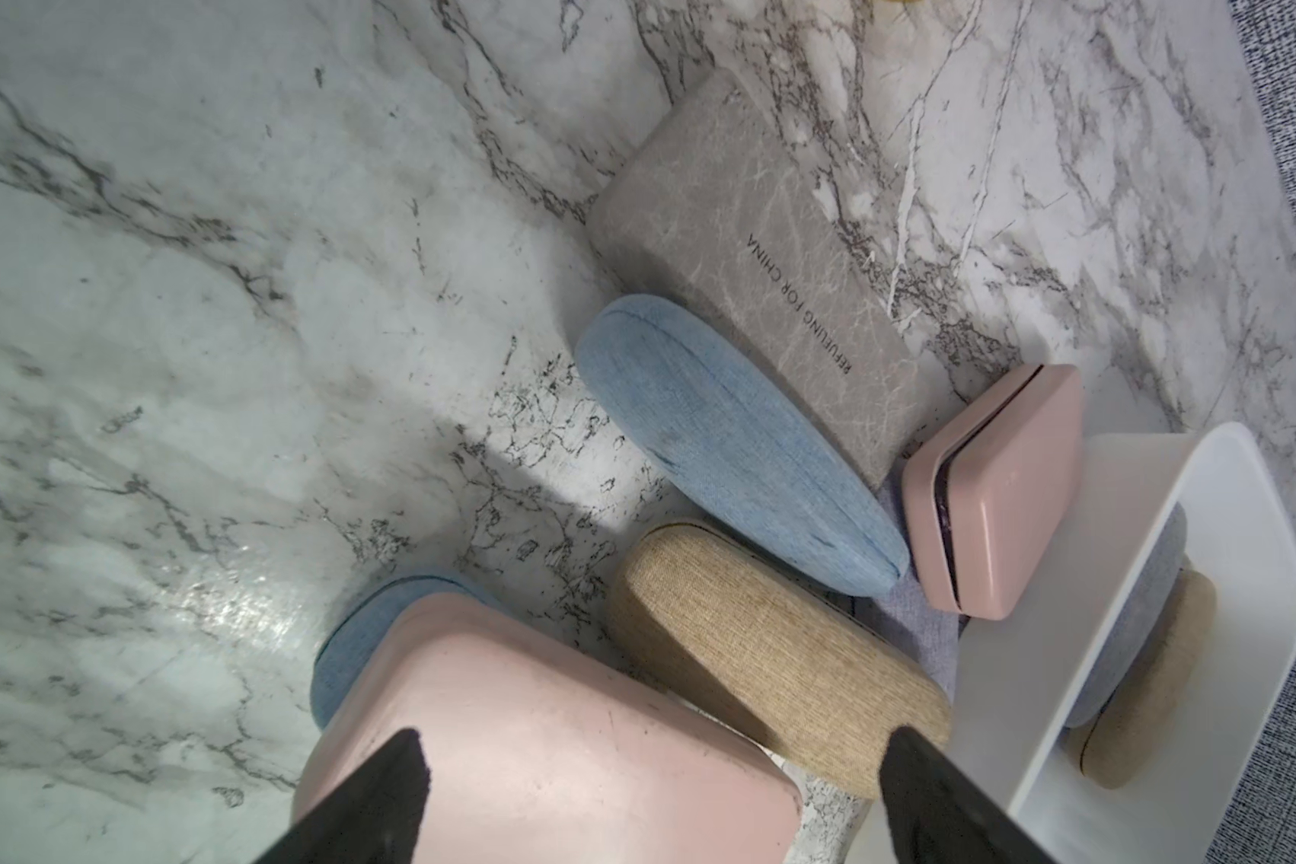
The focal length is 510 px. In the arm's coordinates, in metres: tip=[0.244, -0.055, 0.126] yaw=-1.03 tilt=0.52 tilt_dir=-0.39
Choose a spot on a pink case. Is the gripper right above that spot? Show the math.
Pink case: at (530, 773)
Going straight down, the gripper lands at: (516, 554)
Gap right in the image ≈ -0.011 m (measured parallel to the ground, though from here the point appears right of the landing spot)
Gap up in the image ≈ -0.036 m
Image right, in the arm's axes = (cos(yaw), sin(yaw)) = (cos(-1.03), sin(-1.03)) = (0.515, -0.857)
Image up, in the arm's axes = (-sin(yaw), cos(yaw)) = (0.857, 0.515)
Move = gap right × image right + gap up × image up = -0.011 × (0.515, -0.857) + (-0.036) × (0.857, 0.515) = (-0.037, -0.009) m
Target = tip + move = (0.244, -0.055) + (-0.037, -0.009) = (0.207, -0.064) m
Length of the move = √((-0.037)² + (-0.009)²) = 0.038 m
Lined up (within 0.02 m)? 0.038 ≥ 0.02, so no
